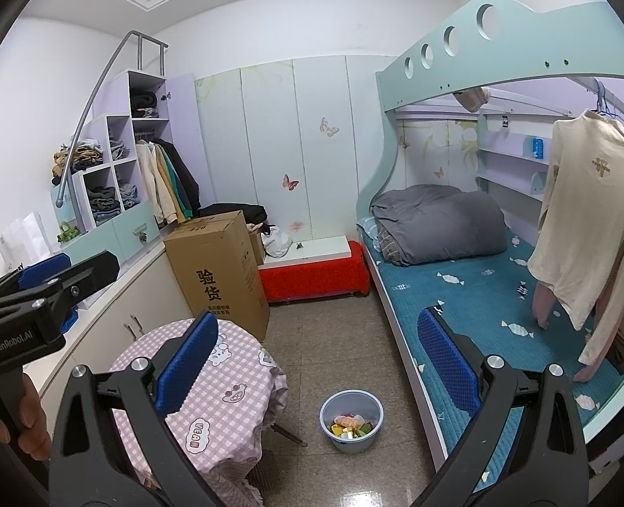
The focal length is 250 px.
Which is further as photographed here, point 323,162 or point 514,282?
point 323,162

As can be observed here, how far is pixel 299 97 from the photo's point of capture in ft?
5.172

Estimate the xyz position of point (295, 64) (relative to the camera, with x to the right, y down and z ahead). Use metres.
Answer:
(-0.132, -1.393, 1.457)

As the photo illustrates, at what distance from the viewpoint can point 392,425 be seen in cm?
94.0

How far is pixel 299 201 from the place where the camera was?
6.353 ft

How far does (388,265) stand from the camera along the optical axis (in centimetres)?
145.7

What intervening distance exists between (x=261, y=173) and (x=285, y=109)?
53.0 centimetres

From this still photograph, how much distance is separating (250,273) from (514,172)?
203.1cm

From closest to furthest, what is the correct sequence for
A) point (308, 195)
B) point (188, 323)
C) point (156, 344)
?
point (156, 344) → point (188, 323) → point (308, 195)

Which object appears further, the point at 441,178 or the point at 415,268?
the point at 441,178

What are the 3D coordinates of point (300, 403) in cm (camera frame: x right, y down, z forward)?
(-6.8, 79.9, 115.9)

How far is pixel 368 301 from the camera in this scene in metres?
1.844

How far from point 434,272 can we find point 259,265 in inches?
46.66

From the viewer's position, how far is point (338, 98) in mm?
1577

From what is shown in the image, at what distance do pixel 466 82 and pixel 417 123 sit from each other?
1196mm

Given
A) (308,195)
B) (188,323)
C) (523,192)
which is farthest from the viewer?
(308,195)

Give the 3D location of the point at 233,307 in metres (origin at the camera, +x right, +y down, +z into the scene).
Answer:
(-0.496, 0.343, 1.498)

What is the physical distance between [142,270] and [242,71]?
1.555m

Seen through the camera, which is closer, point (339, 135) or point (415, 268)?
point (415, 268)

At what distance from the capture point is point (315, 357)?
4.731 ft

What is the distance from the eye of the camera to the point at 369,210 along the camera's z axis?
76.24 inches

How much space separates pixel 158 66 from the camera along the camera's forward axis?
132.0 centimetres

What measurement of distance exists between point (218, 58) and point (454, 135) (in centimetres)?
202.7
